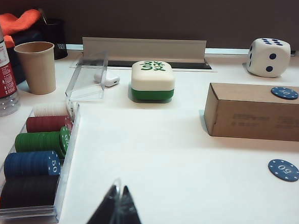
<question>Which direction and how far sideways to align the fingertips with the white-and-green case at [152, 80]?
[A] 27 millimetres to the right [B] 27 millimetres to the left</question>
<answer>[A] 27 millimetres to the right</answer>
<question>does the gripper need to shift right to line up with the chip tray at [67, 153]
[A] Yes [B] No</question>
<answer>[B] No</answer>
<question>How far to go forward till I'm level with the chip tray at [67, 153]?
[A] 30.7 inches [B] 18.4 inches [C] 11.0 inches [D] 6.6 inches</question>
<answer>[D] 6.6 inches</answer>
